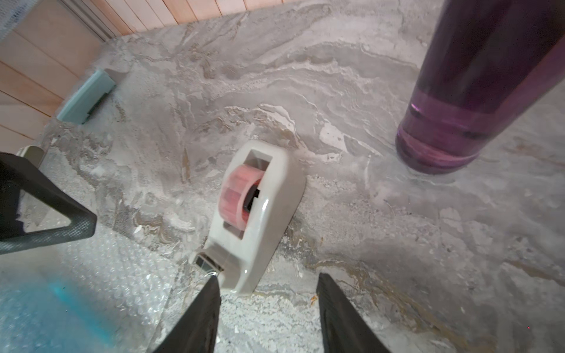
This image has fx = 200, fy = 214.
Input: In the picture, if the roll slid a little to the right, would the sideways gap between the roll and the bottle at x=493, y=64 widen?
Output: No.
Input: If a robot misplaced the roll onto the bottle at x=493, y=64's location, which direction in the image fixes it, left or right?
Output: Left.
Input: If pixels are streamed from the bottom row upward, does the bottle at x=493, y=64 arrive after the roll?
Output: Yes.
